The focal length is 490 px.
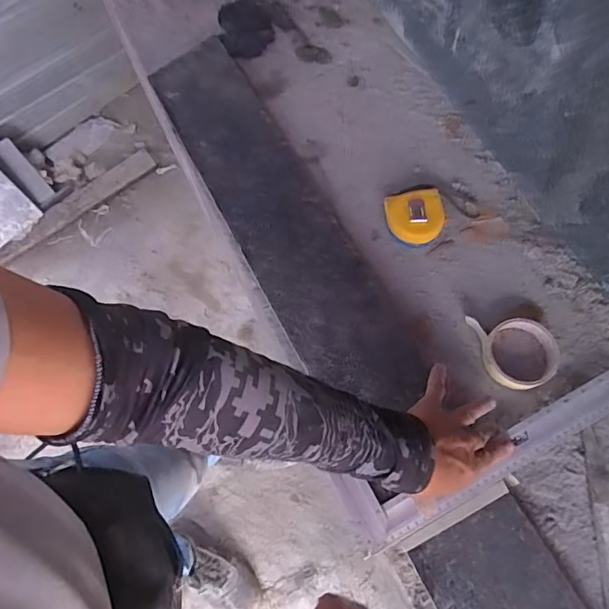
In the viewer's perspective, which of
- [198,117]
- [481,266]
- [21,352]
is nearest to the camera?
[21,352]

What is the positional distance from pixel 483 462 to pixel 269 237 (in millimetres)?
385

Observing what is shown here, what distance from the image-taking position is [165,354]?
0.288 metres

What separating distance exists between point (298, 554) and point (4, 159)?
1.521m

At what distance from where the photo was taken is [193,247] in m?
1.643

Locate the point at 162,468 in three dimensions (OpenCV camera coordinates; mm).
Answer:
(-209, 240, 716)

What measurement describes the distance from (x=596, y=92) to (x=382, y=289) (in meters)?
0.315

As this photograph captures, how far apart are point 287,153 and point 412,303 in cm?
29.2

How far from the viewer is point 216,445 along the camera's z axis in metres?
0.329

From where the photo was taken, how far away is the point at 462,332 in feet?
2.050

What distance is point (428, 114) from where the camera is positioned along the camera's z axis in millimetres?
756

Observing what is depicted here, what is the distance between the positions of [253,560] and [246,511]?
123mm

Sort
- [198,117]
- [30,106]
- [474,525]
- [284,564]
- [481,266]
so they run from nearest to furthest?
1. [474,525]
2. [481,266]
3. [198,117]
4. [284,564]
5. [30,106]

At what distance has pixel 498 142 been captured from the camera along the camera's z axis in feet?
2.369

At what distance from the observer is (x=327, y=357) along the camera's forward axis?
1.974 ft

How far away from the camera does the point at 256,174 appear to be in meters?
0.708

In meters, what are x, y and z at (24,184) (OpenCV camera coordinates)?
(-0.922, -0.395, 1.608)

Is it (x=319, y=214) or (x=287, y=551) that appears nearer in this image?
(x=319, y=214)

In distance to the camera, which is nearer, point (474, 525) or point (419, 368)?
point (474, 525)

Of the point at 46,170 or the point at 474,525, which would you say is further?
the point at 46,170

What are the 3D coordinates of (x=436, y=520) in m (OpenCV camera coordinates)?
(0.143, 0.234, 0.529)

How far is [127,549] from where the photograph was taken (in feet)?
1.473

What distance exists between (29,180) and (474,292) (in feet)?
5.111
